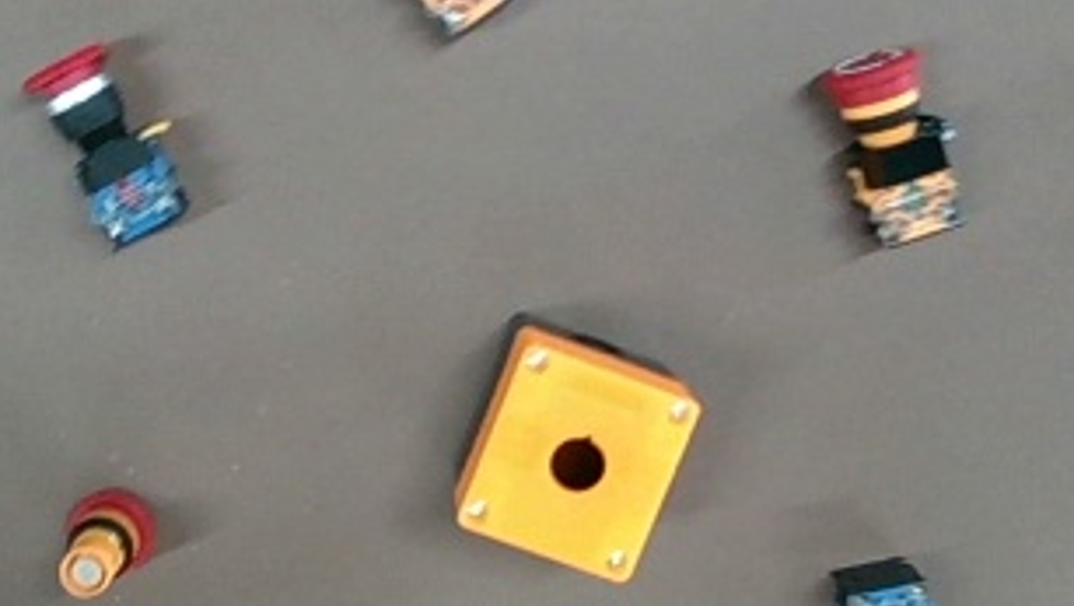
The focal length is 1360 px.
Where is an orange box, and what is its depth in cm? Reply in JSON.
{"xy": [585, 425], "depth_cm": 51.6}
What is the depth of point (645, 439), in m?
0.517
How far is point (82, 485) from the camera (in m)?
0.587
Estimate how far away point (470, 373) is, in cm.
57.8
